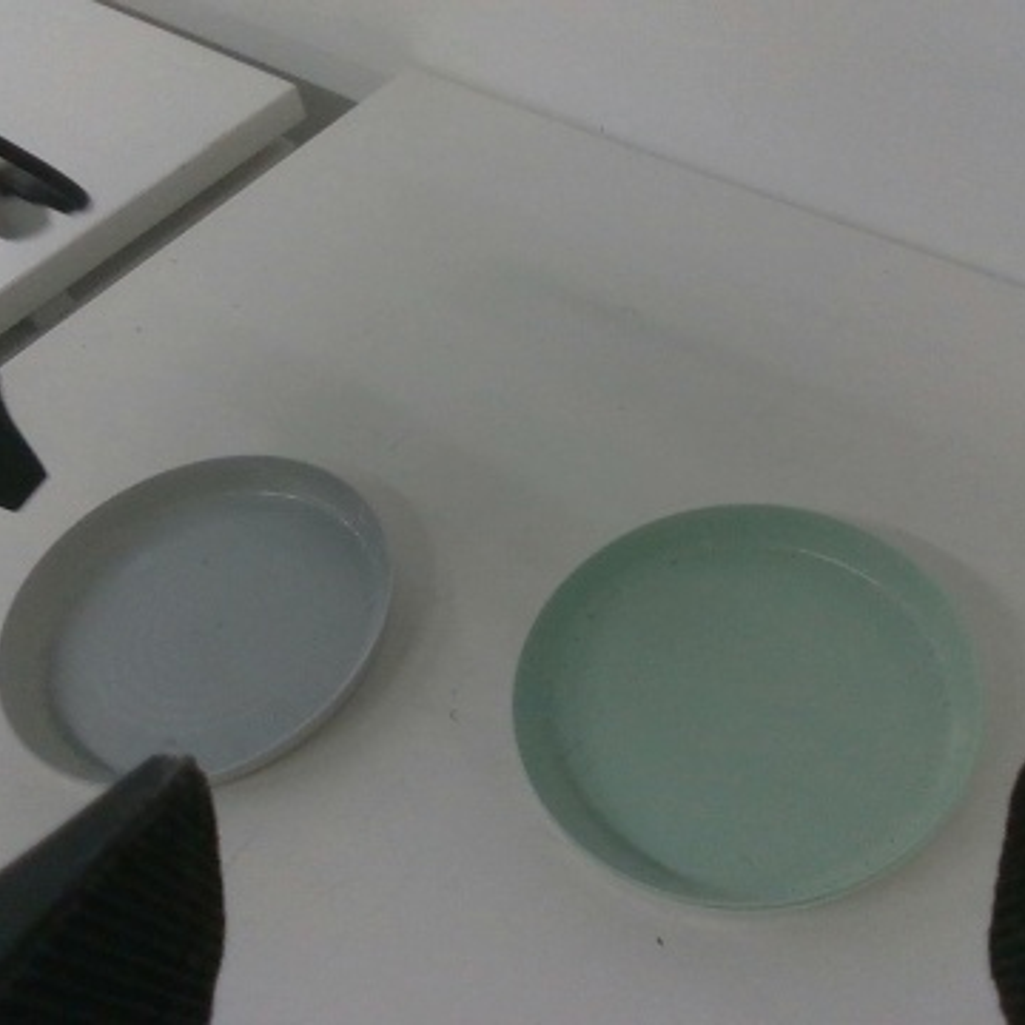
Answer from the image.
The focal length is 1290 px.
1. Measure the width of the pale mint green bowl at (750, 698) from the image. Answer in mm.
184 millimeters
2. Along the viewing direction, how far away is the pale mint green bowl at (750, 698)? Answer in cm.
52.7 centimeters
